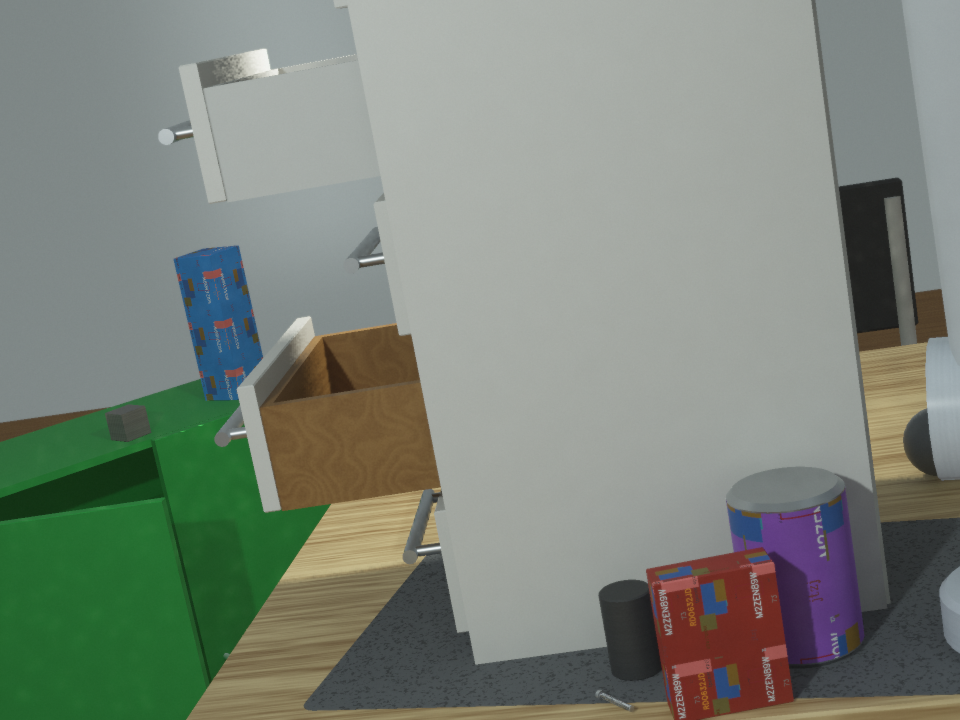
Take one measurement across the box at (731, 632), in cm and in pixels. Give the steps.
Physical span ≈ 7.4 cm
Edges: (658, 645), (782, 624)
Apparent span = √((782 - 658)² + (645 - 624)²) = 126 px
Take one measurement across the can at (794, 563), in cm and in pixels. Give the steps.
Physical span ≈ 12.5 cm
Edges: (782, 468), (808, 667)
Apparent span = √((808 - 782)² + (667 - 468)²) = 201 px
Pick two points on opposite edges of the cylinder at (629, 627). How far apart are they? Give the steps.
Physical span ≈ 6.2 cm
Edges: (621, 581), (638, 679)
Apparent span = √((638 - 621)² + (679 - 581)²) = 99 px
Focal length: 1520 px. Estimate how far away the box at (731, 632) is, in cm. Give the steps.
Depth = focal length × physical span / apparent span = 1520 × 7.4 / 126 = 89.3 cm
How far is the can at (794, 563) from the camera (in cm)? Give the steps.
Depth = focal length × physical span / apparent span = 1520 × 12.5 / 201 = 94.5 cm
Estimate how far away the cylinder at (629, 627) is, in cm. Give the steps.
Depth = focal length × physical span / apparent span = 1520 × 6.2 / 99 = 95.2 cm
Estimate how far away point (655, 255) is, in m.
0.961
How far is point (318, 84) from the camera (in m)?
0.972
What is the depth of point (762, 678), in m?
0.901
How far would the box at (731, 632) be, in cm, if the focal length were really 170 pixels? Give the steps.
Depth = focal length × physical span / apparent span = 170 × 7.4 / 126 = 10.0 cm
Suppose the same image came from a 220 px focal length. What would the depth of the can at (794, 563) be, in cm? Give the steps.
Depth = focal length × physical span / apparent span = 220 × 12.5 / 201 = 13.7 cm
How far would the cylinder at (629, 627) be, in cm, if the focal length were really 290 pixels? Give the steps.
Depth = focal length × physical span / apparent span = 290 × 6.2 / 99 = 18.2 cm
